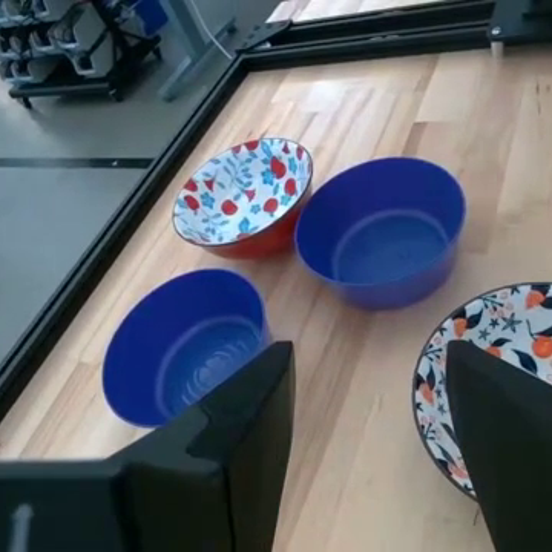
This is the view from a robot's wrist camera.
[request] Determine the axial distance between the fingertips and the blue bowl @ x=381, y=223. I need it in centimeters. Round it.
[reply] 29 centimeters
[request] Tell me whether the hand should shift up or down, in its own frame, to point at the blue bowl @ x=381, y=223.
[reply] down
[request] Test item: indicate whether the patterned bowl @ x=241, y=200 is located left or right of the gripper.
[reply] left
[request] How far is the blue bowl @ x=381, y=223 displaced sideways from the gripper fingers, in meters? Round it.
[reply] 0.03 meters right
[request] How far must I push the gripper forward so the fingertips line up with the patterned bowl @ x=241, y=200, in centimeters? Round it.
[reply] 34 centimeters
